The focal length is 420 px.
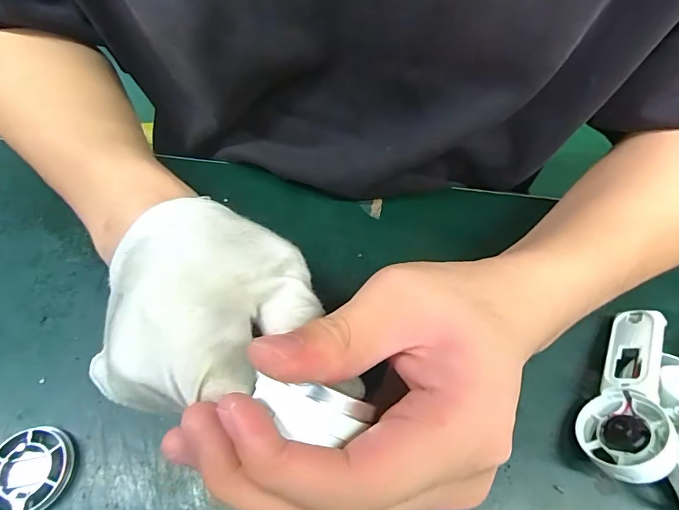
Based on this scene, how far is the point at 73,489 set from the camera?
19.9cm

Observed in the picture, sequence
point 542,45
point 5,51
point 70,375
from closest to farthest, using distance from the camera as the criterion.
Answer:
1. point 542,45
2. point 70,375
3. point 5,51

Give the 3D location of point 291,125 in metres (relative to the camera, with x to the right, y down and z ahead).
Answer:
(-0.030, -0.082, 0.267)

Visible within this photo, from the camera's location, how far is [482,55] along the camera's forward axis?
0.202 meters

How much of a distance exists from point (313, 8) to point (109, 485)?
0.248 m

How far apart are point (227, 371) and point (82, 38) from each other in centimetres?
27.1

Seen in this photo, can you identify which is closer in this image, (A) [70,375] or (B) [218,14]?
(B) [218,14]

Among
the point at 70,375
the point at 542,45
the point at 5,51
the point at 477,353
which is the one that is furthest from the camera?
the point at 5,51

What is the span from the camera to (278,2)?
0.664 ft

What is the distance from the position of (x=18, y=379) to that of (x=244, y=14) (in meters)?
0.224

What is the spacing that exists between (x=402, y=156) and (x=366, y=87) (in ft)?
0.152

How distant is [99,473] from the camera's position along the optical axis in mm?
203

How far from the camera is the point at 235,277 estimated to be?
0.149 metres

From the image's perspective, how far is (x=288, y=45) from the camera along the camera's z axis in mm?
223

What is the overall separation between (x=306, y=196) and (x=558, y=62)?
0.165 metres

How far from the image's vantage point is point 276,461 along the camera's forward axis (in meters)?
0.108

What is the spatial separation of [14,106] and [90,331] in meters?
0.142

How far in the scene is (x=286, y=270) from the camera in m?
0.165

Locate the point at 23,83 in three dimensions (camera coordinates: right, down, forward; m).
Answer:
(-0.191, -0.104, 0.252)

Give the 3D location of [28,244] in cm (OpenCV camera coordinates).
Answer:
(-19.7, -0.7, 26.5)

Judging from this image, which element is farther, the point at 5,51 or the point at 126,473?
the point at 5,51

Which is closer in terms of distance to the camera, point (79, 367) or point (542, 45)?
point (542, 45)

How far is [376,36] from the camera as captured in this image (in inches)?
8.25
